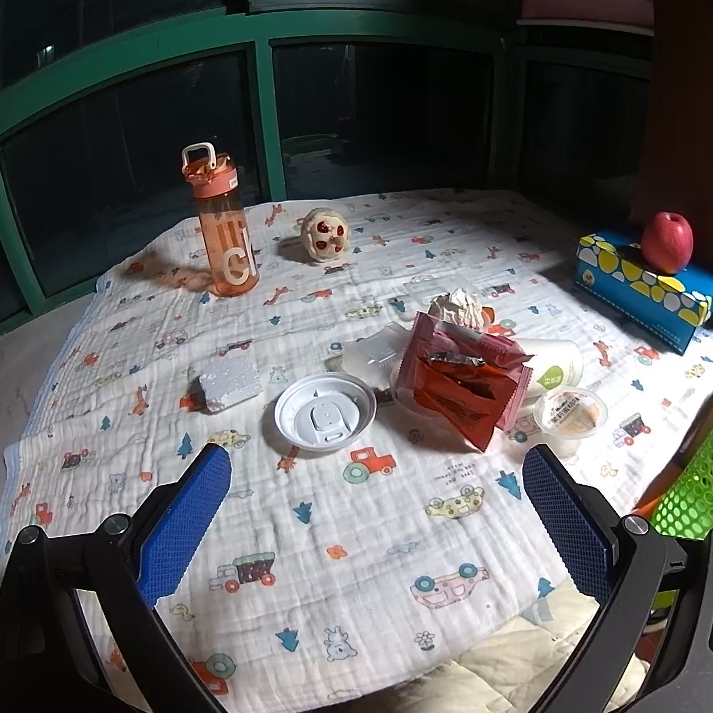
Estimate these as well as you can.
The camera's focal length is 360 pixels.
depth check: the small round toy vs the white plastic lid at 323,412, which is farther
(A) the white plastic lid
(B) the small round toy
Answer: (B)
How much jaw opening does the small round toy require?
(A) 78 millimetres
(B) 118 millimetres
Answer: (A)
